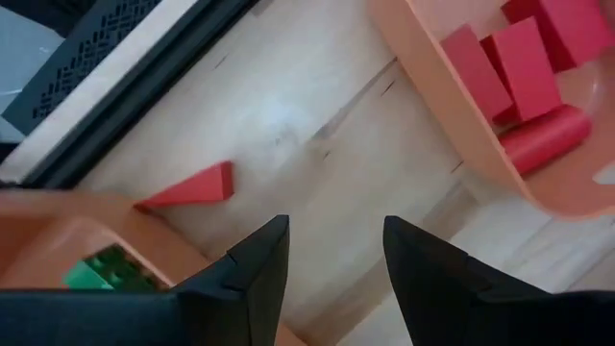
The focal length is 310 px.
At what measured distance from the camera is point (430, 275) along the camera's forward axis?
7.3 cm

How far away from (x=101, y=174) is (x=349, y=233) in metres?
0.187

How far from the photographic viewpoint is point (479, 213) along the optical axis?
23.7cm

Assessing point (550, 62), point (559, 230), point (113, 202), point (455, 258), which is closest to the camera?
point (455, 258)

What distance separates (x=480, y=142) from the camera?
0.577 feet

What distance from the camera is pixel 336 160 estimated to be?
230 mm

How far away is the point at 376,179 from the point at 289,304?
116 millimetres

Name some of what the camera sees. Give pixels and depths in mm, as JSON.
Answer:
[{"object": "black rail", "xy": [116, 107], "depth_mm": 208}, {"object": "red wedge-shaped block", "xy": [189, 187], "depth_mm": 199}]

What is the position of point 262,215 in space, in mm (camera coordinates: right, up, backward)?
(-35, -30, -231)

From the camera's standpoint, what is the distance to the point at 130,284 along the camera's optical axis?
20.7 centimetres

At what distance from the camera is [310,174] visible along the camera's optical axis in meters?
0.230

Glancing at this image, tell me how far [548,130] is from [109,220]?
0.272m

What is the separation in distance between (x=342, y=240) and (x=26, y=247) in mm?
223

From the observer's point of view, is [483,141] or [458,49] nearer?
[483,141]

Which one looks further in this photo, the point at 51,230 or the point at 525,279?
the point at 525,279

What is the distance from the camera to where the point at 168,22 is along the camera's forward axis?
0.202m

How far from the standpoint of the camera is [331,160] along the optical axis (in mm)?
229

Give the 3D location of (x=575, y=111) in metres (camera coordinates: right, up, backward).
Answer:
(0.176, 0.042, -0.205)
